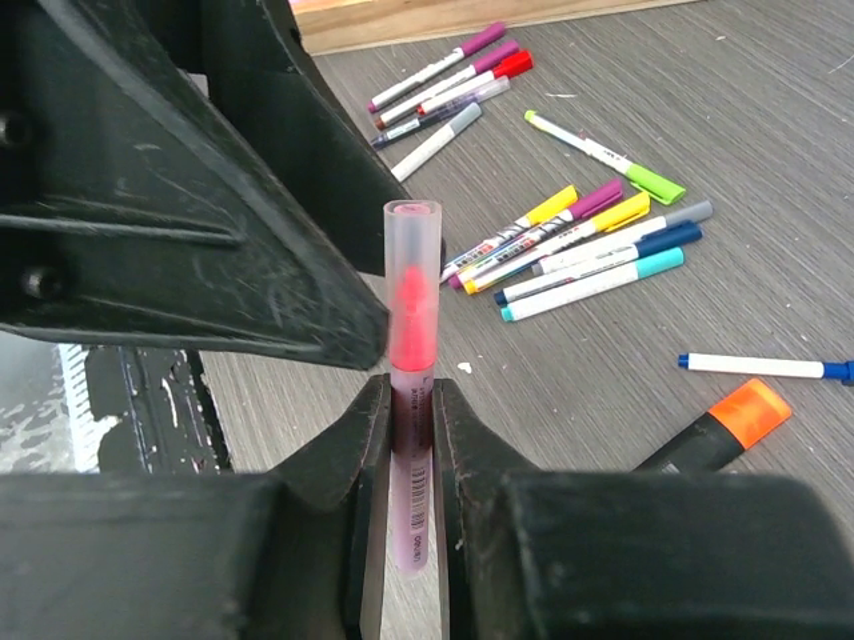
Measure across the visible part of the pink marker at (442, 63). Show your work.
True span ≈ 14.2 cm
Endpoints: (368, 108), (504, 26)
Span in the image = √((504 - 368)² + (108 - 26)²) = 159 px
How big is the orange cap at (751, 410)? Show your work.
True span ≈ 3.1 cm
Endpoints: (729, 429), (774, 393)
Span in the image = √((774 - 729)² + (429 - 393)²) = 58 px
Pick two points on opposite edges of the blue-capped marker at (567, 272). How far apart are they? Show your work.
True span ≈ 14.1 cm
Endpoints: (494, 297), (700, 228)
Span in the image = √((700 - 494)² + (297 - 228)²) = 217 px
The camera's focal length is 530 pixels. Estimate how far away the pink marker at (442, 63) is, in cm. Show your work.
Depth = focal length · true span / span in the image = 530 · 14.2 / 159 = 47.3 cm
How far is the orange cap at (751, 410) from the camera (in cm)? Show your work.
Depth = focal length · true span / span in the image = 530 · 3.1 / 58 = 28.3 cm
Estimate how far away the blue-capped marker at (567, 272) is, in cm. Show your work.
Depth = focal length · true span / span in the image = 530 · 14.1 / 217 = 34.4 cm
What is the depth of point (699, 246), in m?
0.344
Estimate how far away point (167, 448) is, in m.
0.423
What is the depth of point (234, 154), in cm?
9.6
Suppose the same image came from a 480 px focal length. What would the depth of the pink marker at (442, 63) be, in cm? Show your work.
Depth = focal length · true span / span in the image = 480 · 14.2 / 159 = 42.9 cm
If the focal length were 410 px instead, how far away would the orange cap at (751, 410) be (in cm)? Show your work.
Depth = focal length · true span / span in the image = 410 · 3.1 / 58 = 21.9 cm
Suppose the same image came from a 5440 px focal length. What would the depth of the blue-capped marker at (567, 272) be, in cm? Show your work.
Depth = focal length · true span / span in the image = 5440 · 14.1 / 217 = 353.5 cm
